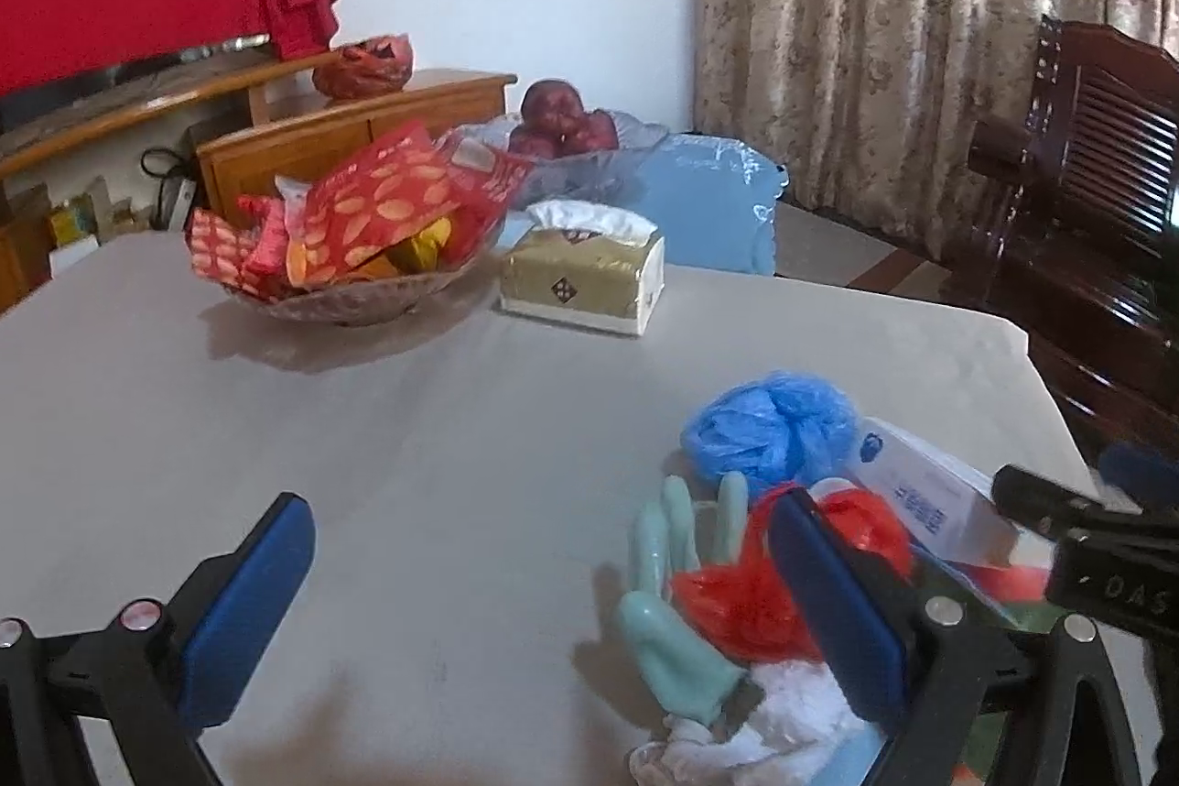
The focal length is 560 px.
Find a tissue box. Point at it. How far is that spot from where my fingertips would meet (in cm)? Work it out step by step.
Where the fingertips would meet: at (542, 478), depth ≈ 13.1 cm
Tissue box: at (575, 277), depth ≈ 42.2 cm
Ahead = object depth − fingertip depth = 42.2 − 13.1 = 29.1 cm
Right of the fingertips ≈ 2.5 cm
Down from the fingertips ≈ -7.6 cm
Straight-line distance = √(ahead² + right² + down²) = √(29.1² + 2.5² + (-7.6)²) = 30.2 cm
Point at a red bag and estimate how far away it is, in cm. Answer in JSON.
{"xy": [742, 607], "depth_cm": 16.0}
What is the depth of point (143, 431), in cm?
34.4
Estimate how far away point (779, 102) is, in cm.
197.3
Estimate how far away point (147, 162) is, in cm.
118.5
